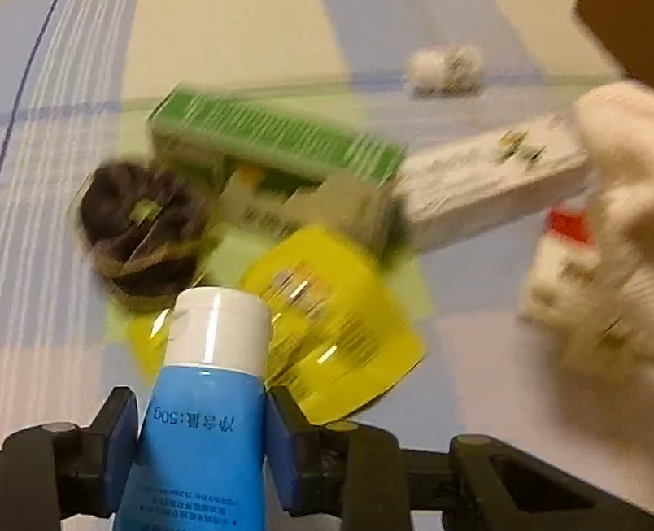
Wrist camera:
nearer the camera, pixel column 410, row 439 or pixel column 590, row 85 ... pixel column 410, row 439
distance camera to pixel column 368, row 238 ... 10.4 inches
viewer distance to pixel column 372, row 329 ... 9.8 inches
estimated 3D distance, pixel column 372, row 329 to pixel column 590, row 85 ... 11.0 inches
depth of pixel column 191, row 339 ... 6.0 inches
pixel column 191, row 339 distance from pixel column 429, row 89 ... 10.8 inches
